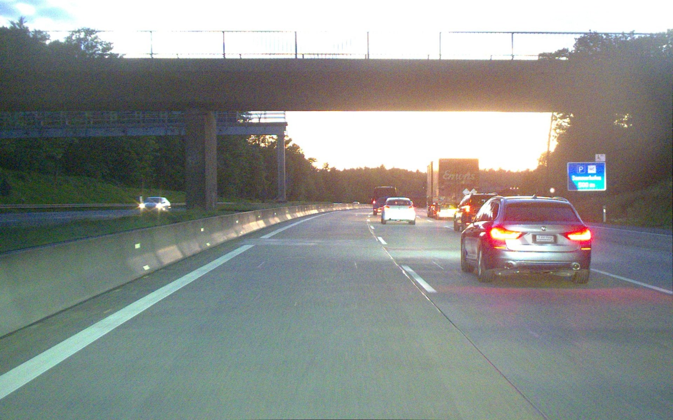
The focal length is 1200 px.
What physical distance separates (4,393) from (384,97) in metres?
37.2

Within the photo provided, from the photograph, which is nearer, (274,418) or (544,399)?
(274,418)

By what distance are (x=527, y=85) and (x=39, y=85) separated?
18.4 meters

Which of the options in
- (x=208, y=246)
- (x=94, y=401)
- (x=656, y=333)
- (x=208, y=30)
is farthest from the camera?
(x=208, y=30)

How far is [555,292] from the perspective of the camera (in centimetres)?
1796

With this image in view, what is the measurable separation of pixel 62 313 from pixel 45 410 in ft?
20.7

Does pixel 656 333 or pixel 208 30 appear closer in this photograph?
pixel 656 333

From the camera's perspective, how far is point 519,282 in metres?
19.6

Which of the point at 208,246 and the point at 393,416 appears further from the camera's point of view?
the point at 208,246

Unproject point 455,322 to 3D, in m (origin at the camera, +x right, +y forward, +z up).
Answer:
(1.37, 13.54, -1.31)

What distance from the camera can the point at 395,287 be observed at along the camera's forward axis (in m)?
18.5

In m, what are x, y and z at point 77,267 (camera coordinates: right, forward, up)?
(-3.46, 16.18, -0.83)

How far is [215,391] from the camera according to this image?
9.01 m

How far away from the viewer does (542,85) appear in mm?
44992

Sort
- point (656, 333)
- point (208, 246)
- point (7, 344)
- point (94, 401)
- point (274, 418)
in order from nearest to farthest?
point (274, 418) → point (94, 401) → point (7, 344) → point (656, 333) → point (208, 246)

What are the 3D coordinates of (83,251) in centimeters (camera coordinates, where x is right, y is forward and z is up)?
(-346, 1659, -62)

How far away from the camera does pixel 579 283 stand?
19670 millimetres

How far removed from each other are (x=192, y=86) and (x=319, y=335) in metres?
33.7

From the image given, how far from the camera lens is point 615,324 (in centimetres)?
1370

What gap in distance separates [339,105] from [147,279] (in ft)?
96.8

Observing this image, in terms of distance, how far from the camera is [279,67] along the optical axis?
43731 millimetres

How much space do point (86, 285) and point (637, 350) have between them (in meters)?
7.95

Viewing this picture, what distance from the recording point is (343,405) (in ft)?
27.5
